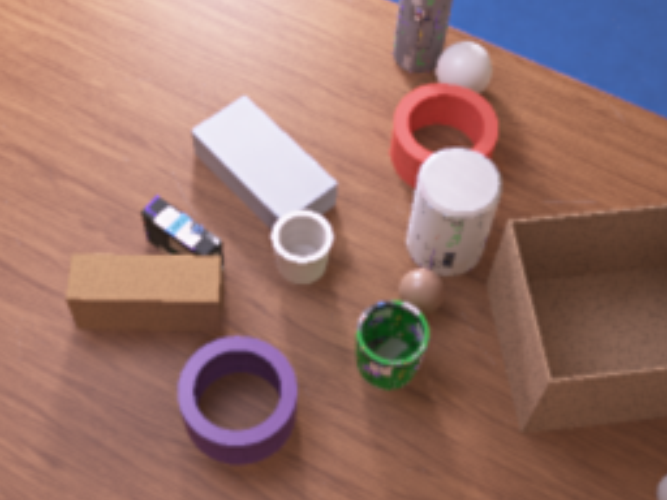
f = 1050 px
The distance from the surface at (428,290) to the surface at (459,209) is 8.4 cm.
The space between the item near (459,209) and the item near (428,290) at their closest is 1.1 cm.
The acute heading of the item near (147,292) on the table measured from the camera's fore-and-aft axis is 86°.
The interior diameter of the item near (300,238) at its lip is 4.6 cm.
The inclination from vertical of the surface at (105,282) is 90°.
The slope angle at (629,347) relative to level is 0°.
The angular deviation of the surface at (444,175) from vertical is 90°.
